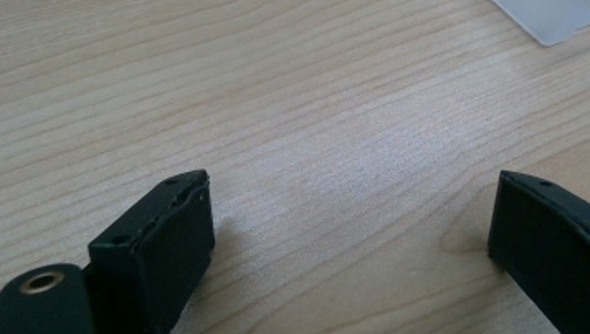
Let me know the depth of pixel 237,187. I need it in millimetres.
112 millimeters
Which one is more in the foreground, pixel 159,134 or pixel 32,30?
pixel 159,134
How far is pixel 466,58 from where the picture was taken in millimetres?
133 millimeters
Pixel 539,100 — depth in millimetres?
122 millimeters
